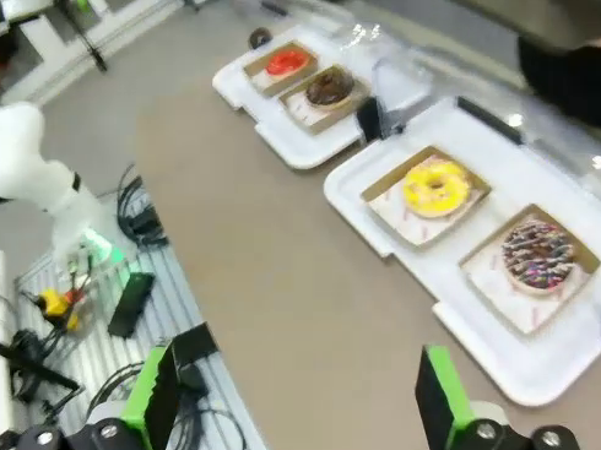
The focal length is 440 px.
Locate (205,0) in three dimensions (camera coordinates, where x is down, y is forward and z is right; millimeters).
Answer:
(-2212, 3894, -900)

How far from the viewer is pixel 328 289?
23.62 inches

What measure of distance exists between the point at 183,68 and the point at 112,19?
1405 millimetres

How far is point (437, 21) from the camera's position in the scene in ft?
8.22

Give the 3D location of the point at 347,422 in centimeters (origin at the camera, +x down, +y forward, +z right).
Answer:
(23.0, 48.2, 5.8)

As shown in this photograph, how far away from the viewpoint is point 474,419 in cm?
9.6

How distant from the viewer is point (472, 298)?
1.692 ft

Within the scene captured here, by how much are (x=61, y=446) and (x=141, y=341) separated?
81.1 cm

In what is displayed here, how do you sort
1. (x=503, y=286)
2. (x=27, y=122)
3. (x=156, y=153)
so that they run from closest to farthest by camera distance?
(x=503, y=286)
(x=27, y=122)
(x=156, y=153)

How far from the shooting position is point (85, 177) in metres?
2.67

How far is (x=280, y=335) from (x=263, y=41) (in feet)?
2.38

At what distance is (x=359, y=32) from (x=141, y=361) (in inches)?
28.00

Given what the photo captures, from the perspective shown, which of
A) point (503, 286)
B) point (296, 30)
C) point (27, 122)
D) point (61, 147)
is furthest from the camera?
point (61, 147)

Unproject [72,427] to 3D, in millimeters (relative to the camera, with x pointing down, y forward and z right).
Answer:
(407, 744, -456)

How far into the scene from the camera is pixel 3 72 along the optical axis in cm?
343.0

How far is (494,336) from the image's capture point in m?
0.47

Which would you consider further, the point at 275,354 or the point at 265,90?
the point at 265,90

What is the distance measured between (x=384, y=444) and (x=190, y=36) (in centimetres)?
366.5

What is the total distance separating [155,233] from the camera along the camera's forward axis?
99.3cm

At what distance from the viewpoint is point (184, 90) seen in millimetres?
1068

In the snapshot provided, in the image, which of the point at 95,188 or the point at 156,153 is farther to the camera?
the point at 95,188

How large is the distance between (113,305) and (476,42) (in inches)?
91.93

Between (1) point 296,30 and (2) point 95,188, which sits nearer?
(1) point 296,30
